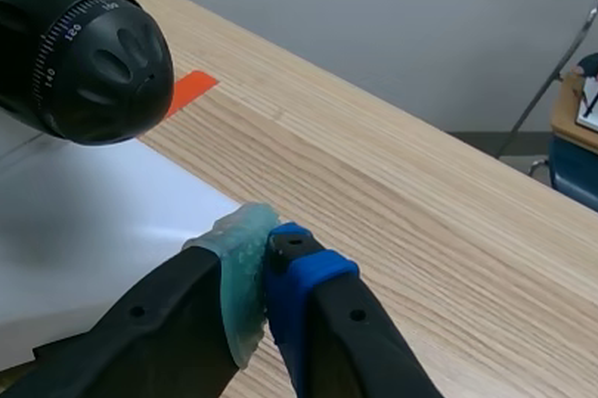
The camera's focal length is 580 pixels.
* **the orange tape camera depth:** 15.2in
